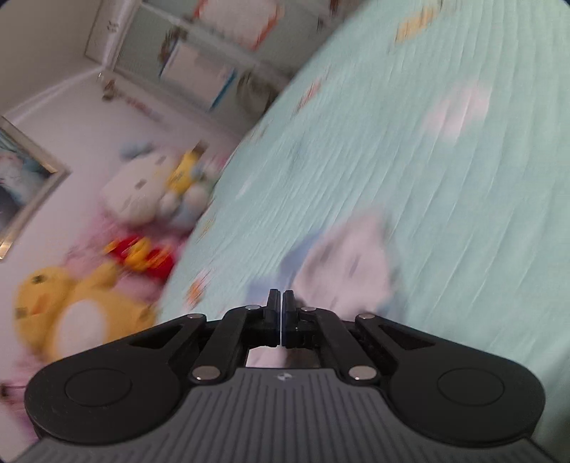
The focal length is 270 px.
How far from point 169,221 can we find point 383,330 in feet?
4.130

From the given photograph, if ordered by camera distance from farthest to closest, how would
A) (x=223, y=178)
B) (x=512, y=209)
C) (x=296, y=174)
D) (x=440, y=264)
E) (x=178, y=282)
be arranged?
(x=223, y=178) → (x=178, y=282) → (x=296, y=174) → (x=440, y=264) → (x=512, y=209)

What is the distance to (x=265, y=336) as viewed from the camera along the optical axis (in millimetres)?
91

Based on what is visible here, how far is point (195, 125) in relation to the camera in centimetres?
215.6

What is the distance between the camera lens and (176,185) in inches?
44.53

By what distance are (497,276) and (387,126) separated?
14.8 centimetres

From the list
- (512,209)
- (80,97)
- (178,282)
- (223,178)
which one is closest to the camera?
(512,209)

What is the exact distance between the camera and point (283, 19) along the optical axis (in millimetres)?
1501

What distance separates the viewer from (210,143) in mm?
2152

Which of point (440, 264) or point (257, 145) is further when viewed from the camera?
point (257, 145)

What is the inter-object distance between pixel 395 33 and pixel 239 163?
27.99 inches

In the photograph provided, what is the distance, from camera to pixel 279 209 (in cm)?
29.0

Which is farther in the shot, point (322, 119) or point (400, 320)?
point (322, 119)

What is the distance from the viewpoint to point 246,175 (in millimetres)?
621

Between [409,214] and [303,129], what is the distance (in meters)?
0.313

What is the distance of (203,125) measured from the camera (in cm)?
222.5

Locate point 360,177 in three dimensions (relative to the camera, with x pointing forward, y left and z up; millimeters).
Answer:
(178, -52, 39)

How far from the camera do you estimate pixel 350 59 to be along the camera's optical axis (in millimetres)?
386

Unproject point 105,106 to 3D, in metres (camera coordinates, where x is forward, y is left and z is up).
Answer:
(1.608, 1.470, 1.029)

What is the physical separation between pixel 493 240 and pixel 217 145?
2361 millimetres

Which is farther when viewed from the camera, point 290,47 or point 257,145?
point 290,47

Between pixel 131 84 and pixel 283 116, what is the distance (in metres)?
2.173

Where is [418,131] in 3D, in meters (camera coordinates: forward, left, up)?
(0.143, -0.083, 0.063)
